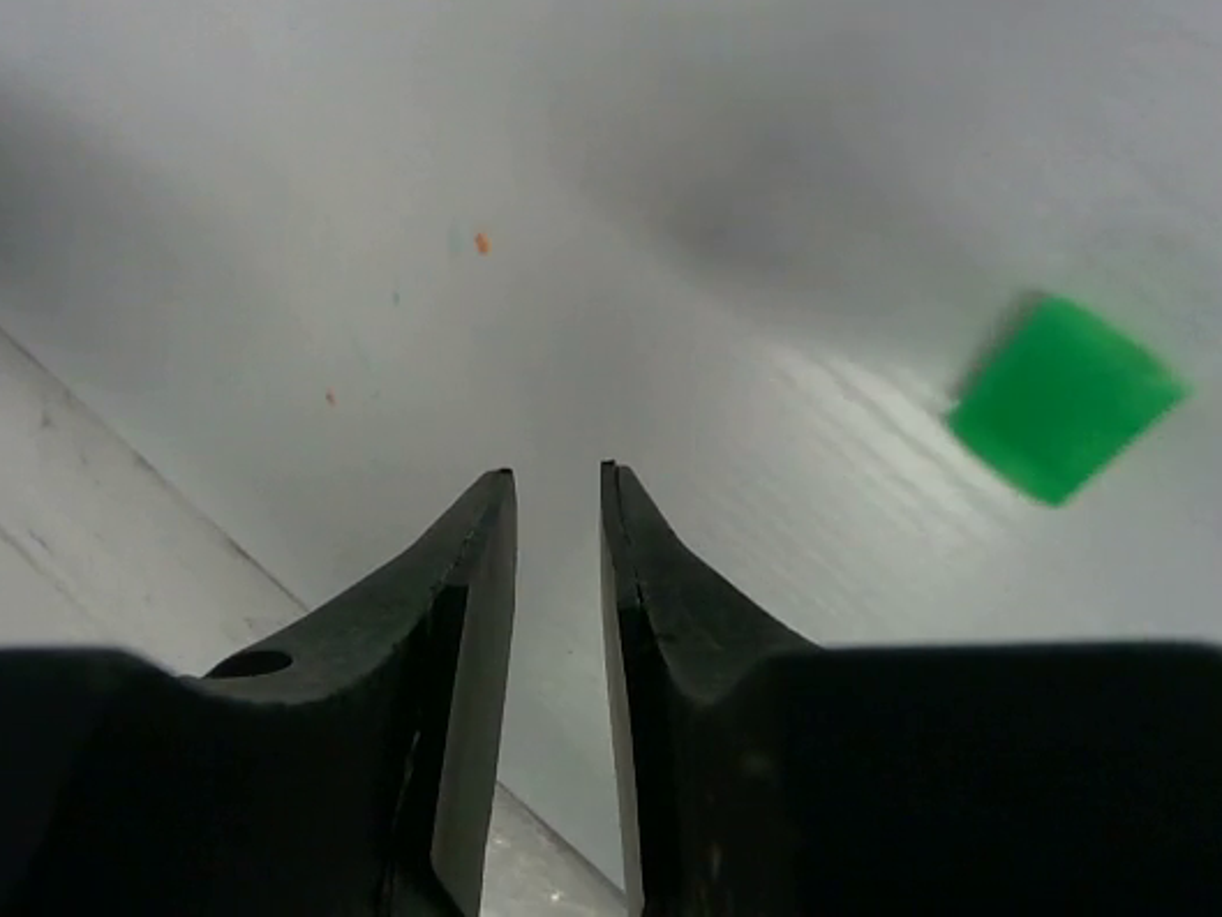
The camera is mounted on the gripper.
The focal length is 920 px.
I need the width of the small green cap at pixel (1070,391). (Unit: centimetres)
Roughly 3.5 cm.
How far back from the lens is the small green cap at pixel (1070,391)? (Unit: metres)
That's 0.170 m.
